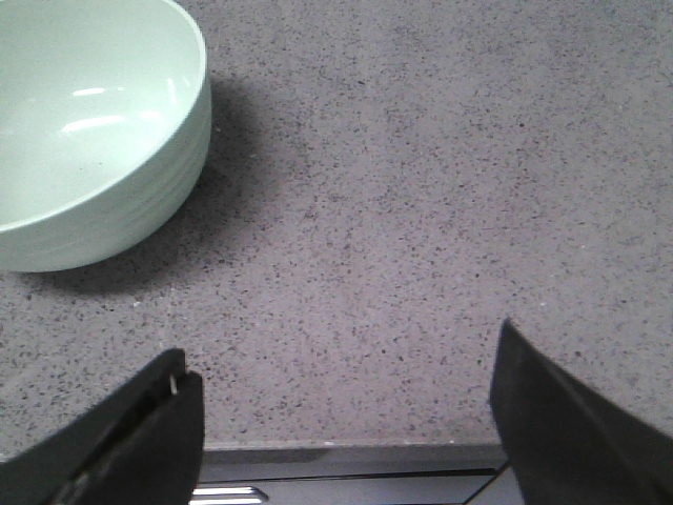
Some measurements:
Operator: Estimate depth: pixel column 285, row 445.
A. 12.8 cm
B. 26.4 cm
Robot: B.
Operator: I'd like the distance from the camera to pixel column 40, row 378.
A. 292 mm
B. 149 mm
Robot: A.
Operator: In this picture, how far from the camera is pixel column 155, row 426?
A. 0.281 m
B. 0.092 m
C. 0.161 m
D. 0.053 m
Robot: B.
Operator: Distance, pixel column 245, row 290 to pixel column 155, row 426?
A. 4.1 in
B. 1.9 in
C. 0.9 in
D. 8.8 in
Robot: D.
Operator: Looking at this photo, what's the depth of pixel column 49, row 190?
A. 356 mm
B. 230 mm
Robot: A.
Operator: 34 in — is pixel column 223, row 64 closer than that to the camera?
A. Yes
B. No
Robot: A.
